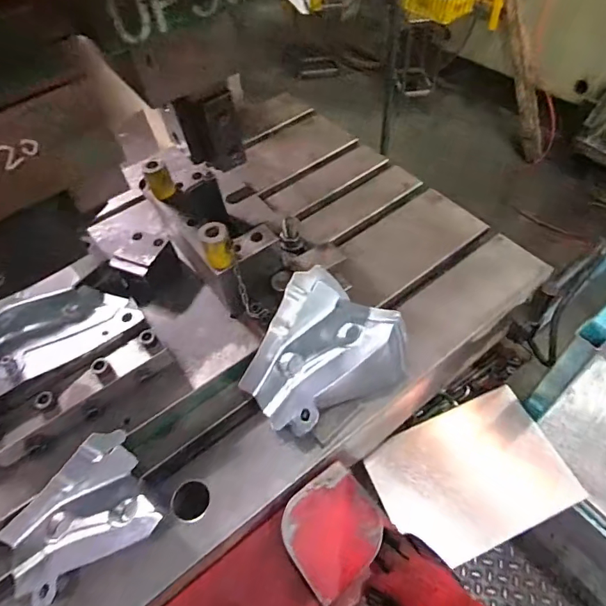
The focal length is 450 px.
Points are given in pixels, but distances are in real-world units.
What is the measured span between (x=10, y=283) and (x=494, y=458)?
781mm

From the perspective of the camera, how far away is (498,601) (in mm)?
1096

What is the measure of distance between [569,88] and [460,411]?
6.517 feet

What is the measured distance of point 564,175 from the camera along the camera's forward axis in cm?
226.9

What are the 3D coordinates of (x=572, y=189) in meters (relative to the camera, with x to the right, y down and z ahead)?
(1.386, -0.583, 2.263)

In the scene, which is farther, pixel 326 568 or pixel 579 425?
pixel 579 425

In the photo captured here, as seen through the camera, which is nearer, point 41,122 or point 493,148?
point 41,122

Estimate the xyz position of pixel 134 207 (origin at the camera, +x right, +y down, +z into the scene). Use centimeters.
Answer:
(-32.0, -18.1, 85.9)

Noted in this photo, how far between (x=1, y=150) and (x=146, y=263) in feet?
1.23

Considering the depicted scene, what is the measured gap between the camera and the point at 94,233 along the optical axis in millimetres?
805

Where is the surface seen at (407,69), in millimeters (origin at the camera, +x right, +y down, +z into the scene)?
(587, -1305, 2471)

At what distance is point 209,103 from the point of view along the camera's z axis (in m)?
0.52

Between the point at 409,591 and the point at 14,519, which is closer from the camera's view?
the point at 409,591

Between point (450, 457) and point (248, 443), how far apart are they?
393 millimetres

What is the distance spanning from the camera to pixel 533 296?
2.554ft

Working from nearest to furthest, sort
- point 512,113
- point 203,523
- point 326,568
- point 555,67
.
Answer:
point 326,568
point 203,523
point 555,67
point 512,113

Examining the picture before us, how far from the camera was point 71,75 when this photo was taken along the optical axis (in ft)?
1.17

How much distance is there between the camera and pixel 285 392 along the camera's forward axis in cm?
58.9

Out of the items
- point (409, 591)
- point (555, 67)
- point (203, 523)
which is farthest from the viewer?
point (555, 67)

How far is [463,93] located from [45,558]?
2.68m

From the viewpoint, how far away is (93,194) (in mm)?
473

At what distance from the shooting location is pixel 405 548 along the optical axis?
526 millimetres

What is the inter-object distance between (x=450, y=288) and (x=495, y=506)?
370 mm
